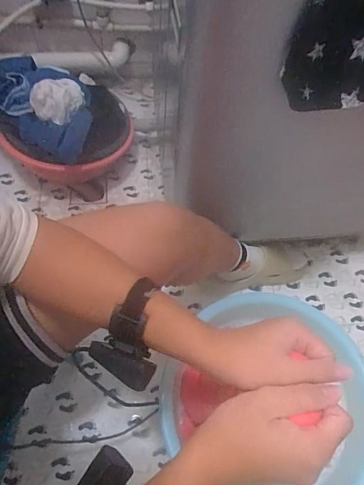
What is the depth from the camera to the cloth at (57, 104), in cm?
84.1
